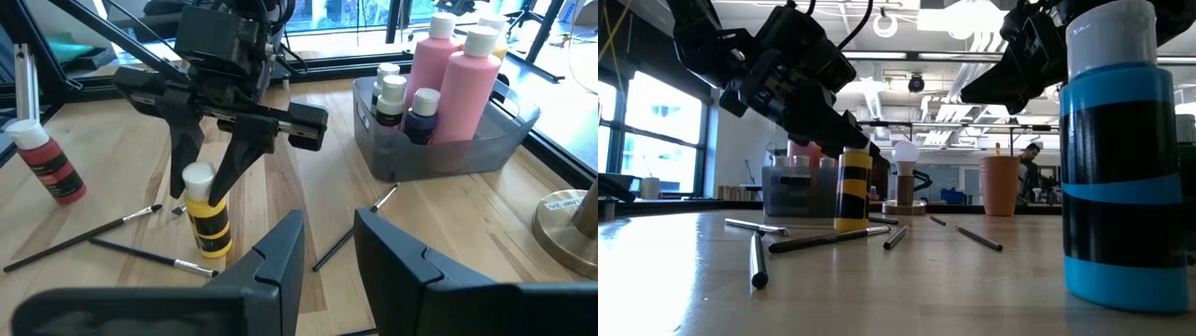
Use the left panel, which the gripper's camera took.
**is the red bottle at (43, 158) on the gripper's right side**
no

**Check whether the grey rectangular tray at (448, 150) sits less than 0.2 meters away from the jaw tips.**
no

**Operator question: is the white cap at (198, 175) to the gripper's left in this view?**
yes

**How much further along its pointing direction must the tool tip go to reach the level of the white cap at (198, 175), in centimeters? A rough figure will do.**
13

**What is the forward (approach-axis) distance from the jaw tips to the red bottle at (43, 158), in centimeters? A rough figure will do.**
20

